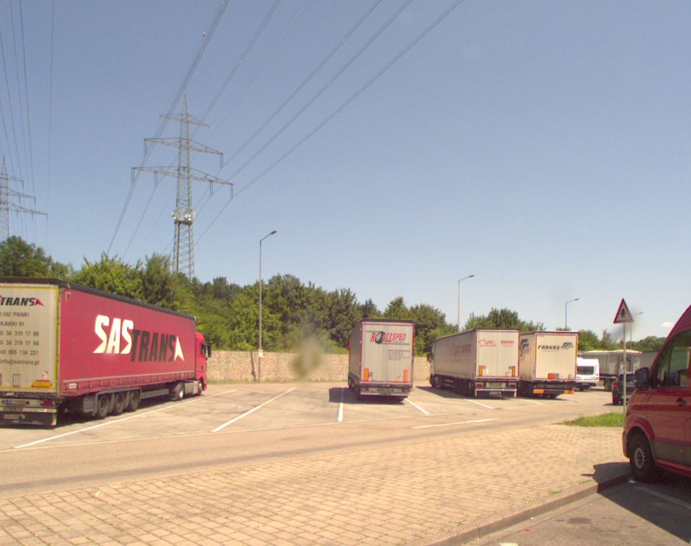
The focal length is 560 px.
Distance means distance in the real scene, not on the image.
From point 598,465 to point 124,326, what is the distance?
15837 millimetres

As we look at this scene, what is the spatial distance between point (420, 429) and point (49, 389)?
10.0 meters

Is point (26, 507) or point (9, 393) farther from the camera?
point (9, 393)

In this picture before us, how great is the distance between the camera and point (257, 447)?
11282 mm

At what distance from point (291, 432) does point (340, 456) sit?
232 inches

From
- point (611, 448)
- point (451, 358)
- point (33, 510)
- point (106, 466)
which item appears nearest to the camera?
point (33, 510)

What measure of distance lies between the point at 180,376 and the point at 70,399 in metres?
9.38

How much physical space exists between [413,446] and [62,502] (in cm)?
641

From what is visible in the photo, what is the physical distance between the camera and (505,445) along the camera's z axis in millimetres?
10771

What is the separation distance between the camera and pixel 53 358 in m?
14.4

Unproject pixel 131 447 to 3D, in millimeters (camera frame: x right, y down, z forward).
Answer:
(-4543, 3637, 11433)

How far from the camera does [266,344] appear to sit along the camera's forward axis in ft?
172

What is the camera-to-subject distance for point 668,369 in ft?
25.0

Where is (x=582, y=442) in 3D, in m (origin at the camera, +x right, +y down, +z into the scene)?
(4.84, 3.42, 11.24)

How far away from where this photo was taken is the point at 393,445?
1045 cm

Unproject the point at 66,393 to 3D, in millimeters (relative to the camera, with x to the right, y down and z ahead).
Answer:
(-7696, 3262, 15017)

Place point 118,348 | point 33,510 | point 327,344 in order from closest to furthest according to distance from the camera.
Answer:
1. point 33,510
2. point 118,348
3. point 327,344

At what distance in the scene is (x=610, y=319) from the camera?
16920 millimetres

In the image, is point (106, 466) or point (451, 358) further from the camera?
point (451, 358)

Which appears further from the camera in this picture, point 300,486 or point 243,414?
point 243,414

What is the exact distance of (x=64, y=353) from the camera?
15.1m

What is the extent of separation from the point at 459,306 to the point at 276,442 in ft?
194

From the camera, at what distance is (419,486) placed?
6829mm
